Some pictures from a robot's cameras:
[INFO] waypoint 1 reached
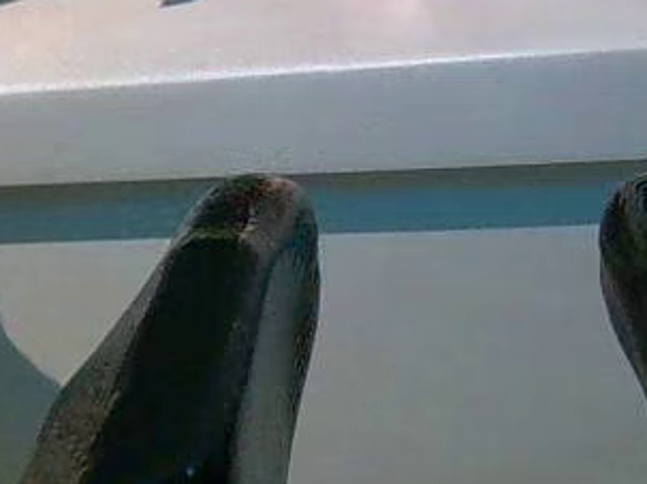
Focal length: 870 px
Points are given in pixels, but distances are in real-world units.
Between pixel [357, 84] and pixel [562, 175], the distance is 0.07 metres.
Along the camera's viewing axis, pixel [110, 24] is 0.27 metres out.
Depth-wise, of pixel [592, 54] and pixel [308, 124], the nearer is pixel [592, 54].
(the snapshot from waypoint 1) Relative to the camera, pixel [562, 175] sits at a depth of 0.24 metres.
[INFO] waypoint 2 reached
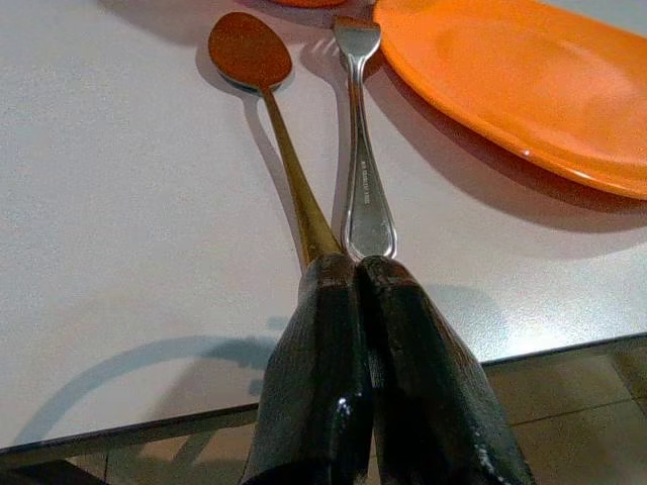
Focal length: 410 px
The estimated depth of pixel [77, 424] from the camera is 0.09 metres.
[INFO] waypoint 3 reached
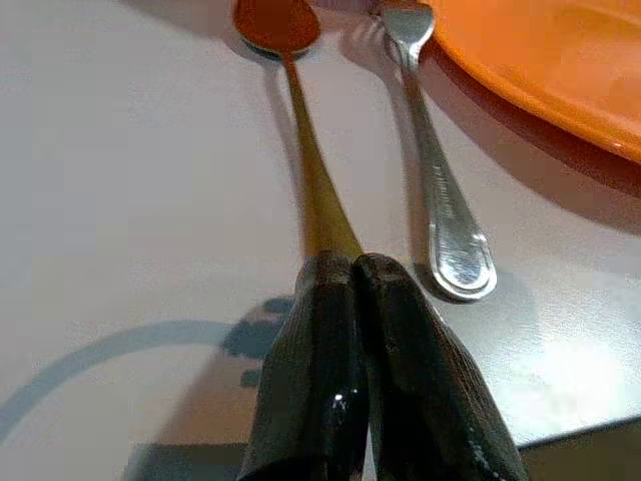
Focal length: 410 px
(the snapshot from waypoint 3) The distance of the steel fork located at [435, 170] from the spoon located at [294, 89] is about 0.06 metres.
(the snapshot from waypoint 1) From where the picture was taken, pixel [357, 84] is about 0.22 metres away.
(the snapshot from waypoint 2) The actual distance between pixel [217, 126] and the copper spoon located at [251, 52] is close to 0.05 metres.
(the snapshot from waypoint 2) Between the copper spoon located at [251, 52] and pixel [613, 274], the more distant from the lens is the copper spoon located at [251, 52].
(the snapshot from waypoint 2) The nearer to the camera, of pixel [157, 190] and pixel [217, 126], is pixel [157, 190].
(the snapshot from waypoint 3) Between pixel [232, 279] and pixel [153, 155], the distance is 0.05 metres.
